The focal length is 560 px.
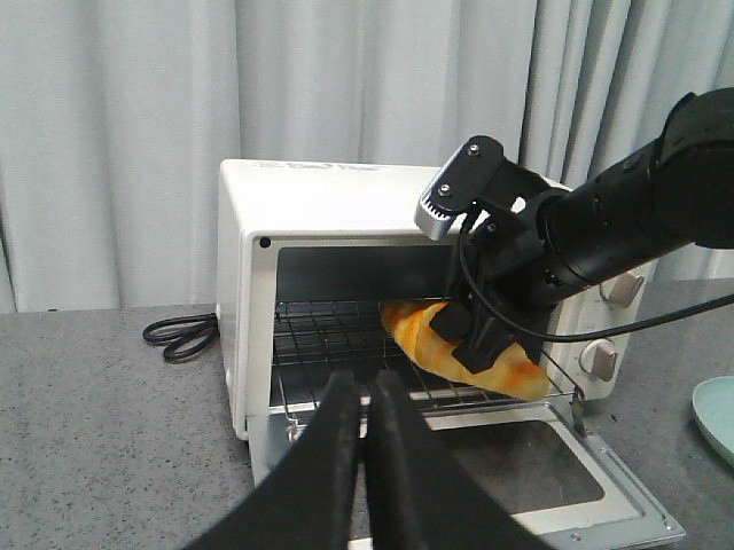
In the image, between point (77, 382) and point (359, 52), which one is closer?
point (77, 382)

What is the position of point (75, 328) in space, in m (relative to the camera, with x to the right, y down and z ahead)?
(-0.313, 0.082, 0.610)

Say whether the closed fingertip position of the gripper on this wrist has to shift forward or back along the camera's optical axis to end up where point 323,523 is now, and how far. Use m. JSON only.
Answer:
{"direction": "back", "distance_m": 0.053}

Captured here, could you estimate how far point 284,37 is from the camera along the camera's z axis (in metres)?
0.642

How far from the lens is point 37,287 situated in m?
0.627

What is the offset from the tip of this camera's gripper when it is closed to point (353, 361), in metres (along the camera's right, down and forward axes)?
(-0.013, 0.072, 0.426)

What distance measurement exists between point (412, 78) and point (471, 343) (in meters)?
0.404

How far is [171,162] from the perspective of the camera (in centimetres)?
63.1

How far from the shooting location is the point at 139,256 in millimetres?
661

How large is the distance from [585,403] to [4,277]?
24.76 inches

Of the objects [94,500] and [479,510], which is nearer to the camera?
[479,510]

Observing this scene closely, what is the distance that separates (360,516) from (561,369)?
1.433 feet

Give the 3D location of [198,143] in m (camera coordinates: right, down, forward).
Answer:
(-0.186, -0.120, 0.626)

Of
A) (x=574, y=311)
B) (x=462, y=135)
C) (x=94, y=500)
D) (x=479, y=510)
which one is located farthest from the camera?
(x=462, y=135)

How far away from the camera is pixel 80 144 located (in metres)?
0.589

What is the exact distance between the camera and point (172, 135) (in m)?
0.622

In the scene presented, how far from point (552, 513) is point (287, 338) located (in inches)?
11.17

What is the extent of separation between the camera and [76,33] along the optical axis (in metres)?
0.557

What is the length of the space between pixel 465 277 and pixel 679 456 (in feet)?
1.019

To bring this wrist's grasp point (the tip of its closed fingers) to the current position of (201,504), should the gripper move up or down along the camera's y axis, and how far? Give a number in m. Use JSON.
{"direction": "down", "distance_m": 0.150}

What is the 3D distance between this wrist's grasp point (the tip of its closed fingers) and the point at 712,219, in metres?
0.222

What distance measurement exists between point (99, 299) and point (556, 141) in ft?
2.037

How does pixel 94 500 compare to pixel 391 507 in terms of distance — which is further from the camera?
pixel 94 500

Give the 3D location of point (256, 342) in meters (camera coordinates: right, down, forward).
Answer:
(-0.082, 0.066, 0.416)

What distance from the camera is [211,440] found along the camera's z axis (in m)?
0.474

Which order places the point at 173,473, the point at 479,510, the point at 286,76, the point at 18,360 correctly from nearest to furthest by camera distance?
1. the point at 479,510
2. the point at 173,473
3. the point at 18,360
4. the point at 286,76

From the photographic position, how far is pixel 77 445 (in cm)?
45.4
